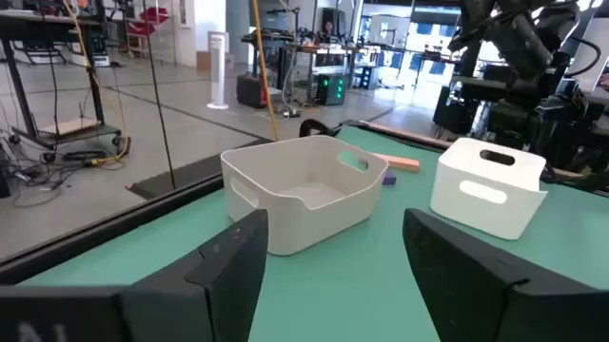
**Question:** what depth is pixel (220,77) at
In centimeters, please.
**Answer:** around 379.1cm

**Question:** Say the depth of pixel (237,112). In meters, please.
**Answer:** around 3.777m

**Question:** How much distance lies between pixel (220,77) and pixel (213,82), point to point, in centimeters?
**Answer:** around 10.4cm

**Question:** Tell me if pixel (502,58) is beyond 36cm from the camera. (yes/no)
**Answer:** yes

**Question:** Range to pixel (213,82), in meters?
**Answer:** around 3.810m

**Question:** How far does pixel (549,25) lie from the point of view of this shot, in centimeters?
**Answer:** around 53.3cm

